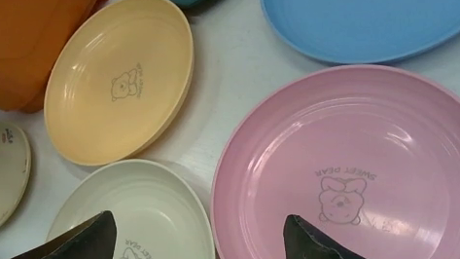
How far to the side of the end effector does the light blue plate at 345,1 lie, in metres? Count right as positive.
+0.119

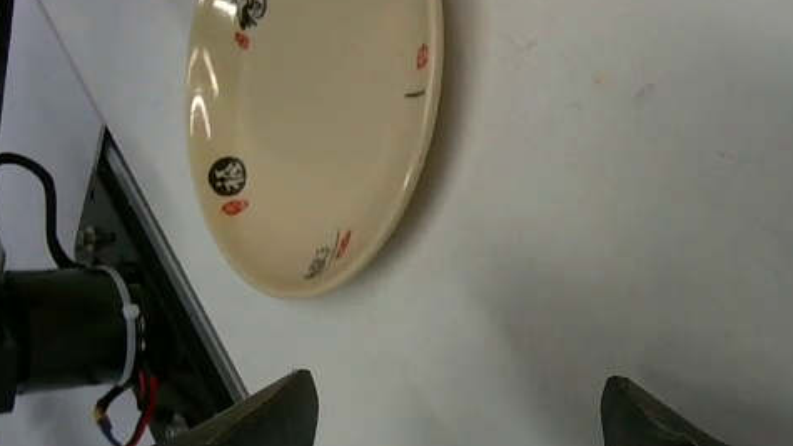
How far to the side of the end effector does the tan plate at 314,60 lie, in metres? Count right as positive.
-0.057

